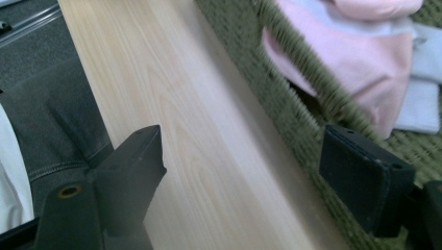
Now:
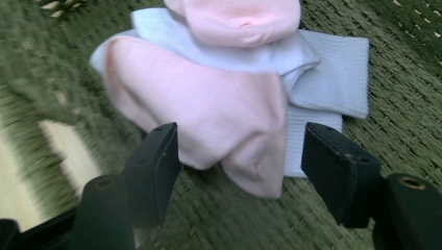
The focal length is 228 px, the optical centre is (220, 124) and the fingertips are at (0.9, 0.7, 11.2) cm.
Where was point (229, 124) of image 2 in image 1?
[364, 68]
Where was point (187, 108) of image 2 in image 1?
[330, 54]
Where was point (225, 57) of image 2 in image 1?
[352, 27]
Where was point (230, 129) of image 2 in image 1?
[364, 72]
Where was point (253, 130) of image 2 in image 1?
[383, 74]
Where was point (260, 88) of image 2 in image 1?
[388, 46]
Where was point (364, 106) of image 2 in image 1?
out of view
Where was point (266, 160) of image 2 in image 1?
[386, 102]
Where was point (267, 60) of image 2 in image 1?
[388, 32]
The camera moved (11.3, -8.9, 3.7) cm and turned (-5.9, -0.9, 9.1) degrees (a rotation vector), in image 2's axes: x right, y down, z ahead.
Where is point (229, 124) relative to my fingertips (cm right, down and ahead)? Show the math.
Match in image 1: (364, 68)
Lens distortion: small
Corrected for the turn = (364, 68) rotated by (5.9, 0.9, -9.1) degrees = (361, 18)
Shift in x = 361 - 229 = 132 px
Pixels from centre = 361 - 220 = 141 px
Depth = (focal length × move right - pixels from centre × move ahead) / shift = (228 × 11.3 - 141 × 3.7) / 132 = (2576.4 - 521.7) / 132 = 2054.7 / 132 = 15.6 cm
Right of the camera = (x - centre x) × depth / focal length = (229 - 220) × 15.6 / 228 = 0.6 cm
Down from the camera = (y - centre y) × depth / focal length = (124 - 124) × 15.6 / 228 = 0.0 cm
Offset = (right, down, depth) - fingertips = (0.6, 0.0, 15.6) - (0.9, 0.7, 11.2) = (-0.3, -0.7, 4.4) cm
Would closing now pinch that exact spot? no
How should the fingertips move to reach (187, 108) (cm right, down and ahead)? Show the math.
Match in image 1: (330, 54)
Lens distortion: small
Corrected for the turn = (330, 54) rotated by (5.9, 0.9, -9.1) degrees = (324, 9)
Shift in x = 324 - 187 = 137 px
Pixels from centre = 324 - 220 = 104 px
Depth = (focal length × move right - pixels from centre × move ahead) / shift = (228 × 11.3 - 104 × 3.7) / 137 = (2576.4 - 384.8) / 137 = 2191.6 / 137 = 16.0 cm
Right of the camera = (x - centre x) × depth / focal length = (187 - 220) × 16.0 / 228 = -2.3 cm
Down from the camera = (y - centre y) × depth / focal length = (108 - 124) × 16.0 / 228 = -1.1 cm
Offset = (right, down, depth) - fingertips = (-2.3, -1.1, 16.0) - (0.9, 0.7, 11.2) = (-3.2, -1.8, 4.8) cm
Would closing now pinch that exact spot? no
